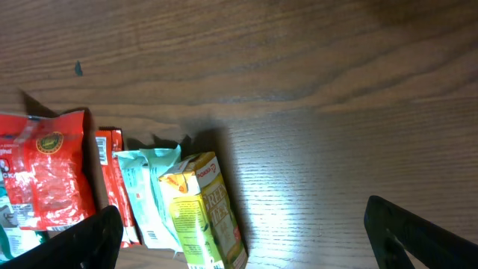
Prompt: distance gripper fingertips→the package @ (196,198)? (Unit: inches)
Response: around 4.8 in

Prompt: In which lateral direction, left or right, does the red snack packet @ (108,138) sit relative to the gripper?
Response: left

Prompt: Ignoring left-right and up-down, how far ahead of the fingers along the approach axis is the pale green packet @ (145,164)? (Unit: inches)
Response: around 5.7 in

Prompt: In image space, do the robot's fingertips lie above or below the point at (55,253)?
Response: above

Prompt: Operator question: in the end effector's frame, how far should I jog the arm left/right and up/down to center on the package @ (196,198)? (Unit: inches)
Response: 1.4 in left and 2.6 in down

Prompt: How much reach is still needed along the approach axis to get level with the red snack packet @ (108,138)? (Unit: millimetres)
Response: around 180 mm

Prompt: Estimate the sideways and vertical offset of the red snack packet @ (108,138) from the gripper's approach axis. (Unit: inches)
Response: 5.9 in left and 2.0 in down

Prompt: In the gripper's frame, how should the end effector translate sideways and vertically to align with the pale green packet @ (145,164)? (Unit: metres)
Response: 0.096 m left and 0.063 m down

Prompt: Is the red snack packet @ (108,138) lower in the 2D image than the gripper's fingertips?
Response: no

